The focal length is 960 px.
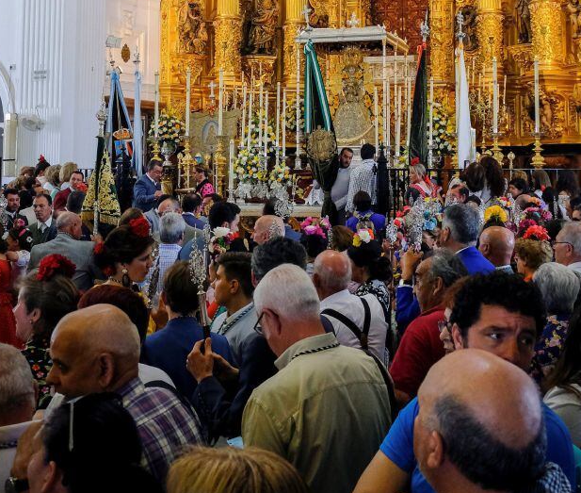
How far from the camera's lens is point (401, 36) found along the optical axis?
1934 cm

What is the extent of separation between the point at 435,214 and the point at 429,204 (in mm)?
97

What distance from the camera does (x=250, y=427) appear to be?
2.90 m

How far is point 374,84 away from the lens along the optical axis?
55.1 ft

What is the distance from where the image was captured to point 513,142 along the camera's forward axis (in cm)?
1753

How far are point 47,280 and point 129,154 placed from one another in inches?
399

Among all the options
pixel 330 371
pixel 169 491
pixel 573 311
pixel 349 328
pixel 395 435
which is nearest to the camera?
pixel 169 491

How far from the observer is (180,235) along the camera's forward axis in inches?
264

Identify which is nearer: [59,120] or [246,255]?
[246,255]

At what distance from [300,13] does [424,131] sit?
948 cm

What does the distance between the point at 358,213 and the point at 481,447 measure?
6.28 m

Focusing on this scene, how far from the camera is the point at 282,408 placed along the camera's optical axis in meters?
2.91

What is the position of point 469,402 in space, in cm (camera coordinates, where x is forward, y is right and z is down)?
(190, 35, 31)

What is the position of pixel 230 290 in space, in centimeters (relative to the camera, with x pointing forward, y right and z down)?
(447, -28, 21)

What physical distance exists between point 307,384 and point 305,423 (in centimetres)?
12

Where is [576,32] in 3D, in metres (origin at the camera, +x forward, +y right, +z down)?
(17.28, 5.19, -3.87)

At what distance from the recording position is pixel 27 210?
9.93 m

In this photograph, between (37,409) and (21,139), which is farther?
(21,139)

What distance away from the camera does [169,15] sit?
62.6 feet

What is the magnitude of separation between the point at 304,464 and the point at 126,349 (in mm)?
647

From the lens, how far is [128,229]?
5.32 meters

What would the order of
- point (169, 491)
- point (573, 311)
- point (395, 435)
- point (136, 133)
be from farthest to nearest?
point (136, 133)
point (573, 311)
point (395, 435)
point (169, 491)

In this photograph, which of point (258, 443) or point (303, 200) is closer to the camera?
point (258, 443)
